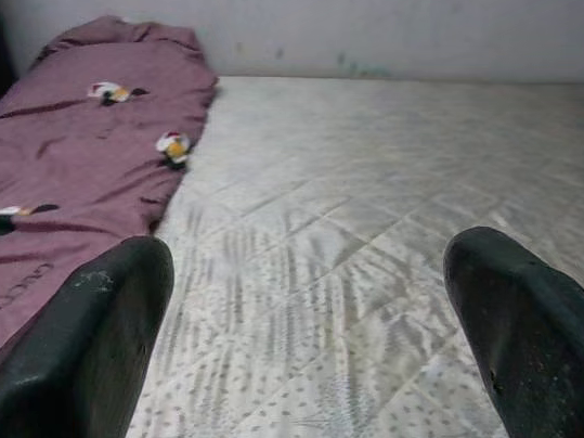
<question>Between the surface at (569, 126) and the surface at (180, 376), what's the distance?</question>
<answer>Roughly 107.5 centimeters</answer>
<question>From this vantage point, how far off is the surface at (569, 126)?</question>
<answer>Roughly 108.7 centimeters</answer>
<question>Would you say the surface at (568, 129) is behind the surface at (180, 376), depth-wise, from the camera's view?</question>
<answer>Yes</answer>
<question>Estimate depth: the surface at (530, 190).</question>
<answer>Roughly 83.9 centimeters</answer>
